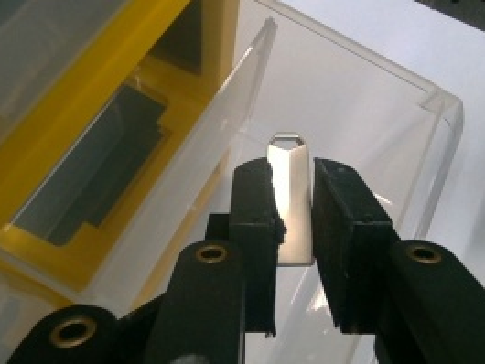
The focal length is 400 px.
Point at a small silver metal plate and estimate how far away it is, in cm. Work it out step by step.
Location: (293, 163)
Edges: (290, 134), (290, 266)
Apparent size = 266 - 134 = 132 px
Physical size ≈ 3.4 cm
Depth = focal length * physical size / apparent size = 400 * 3.4 / 132 = 10.3 cm
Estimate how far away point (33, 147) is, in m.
0.098
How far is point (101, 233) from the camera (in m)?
0.189
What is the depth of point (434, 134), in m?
0.147
